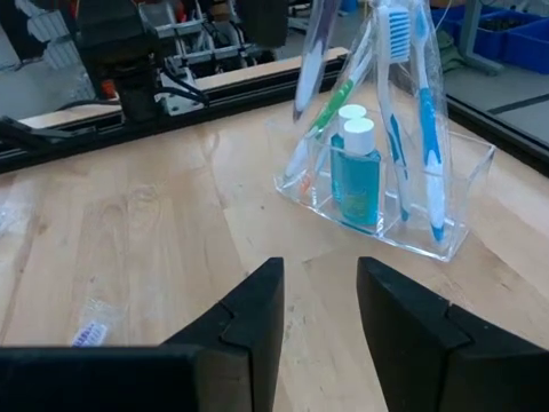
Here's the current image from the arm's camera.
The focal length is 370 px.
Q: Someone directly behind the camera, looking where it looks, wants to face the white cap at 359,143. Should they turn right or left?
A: right
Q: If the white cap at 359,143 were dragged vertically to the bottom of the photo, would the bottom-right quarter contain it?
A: yes
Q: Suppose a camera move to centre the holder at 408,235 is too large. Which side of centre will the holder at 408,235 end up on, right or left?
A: left
